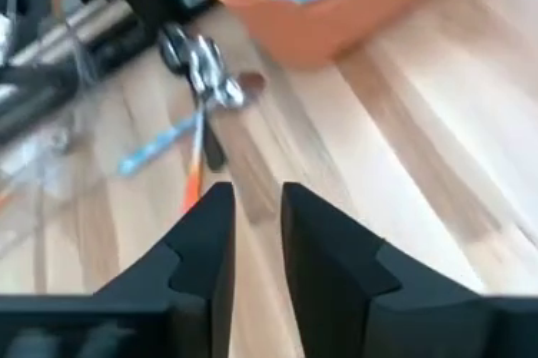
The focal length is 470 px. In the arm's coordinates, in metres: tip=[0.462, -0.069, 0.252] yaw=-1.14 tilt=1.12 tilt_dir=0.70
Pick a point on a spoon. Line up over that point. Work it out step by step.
Spoon: pixel (235, 95)
Spot straight below the gripper: below the picture
Offset right in the picture ≈ -0.112 m
Offset up in the picture ≈ 0.271 m
Picture right, in the arm's axes = (cos(yaw), sin(yaw)) = (cos(-1.14), sin(-1.14)) = (0.418, -0.909)
Picture up, in the arm's axes = (-sin(yaw), cos(yaw)) = (0.909, 0.418)
Move = offset right × picture right + offset up × picture up = -0.112 × (0.418, -0.909) + 0.271 × (0.909, 0.418) = (0.200, 0.215) m
Target = tip + move = (0.462, -0.069) + (0.200, 0.215) = (0.662, 0.146) m
Distance to move = √(0.200² + 0.215²) = 0.294 m
Lined up already (within 0.02 m)? 0.294 ≥ 0.02, so no
